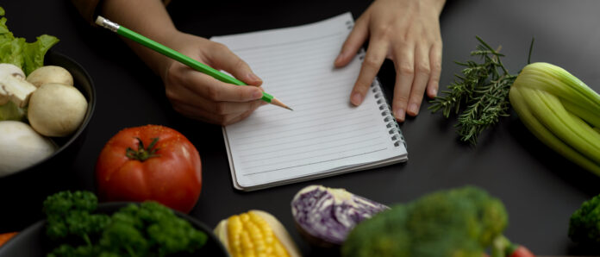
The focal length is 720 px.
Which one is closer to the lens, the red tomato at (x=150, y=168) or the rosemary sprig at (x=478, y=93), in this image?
The red tomato

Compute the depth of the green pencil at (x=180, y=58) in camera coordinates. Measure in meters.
Roughly 0.622 m

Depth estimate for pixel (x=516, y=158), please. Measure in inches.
Roughly 24.8 in

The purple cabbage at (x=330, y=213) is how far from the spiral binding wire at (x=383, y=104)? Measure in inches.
Roughly 6.8 in

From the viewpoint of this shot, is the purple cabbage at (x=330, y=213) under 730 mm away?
Yes

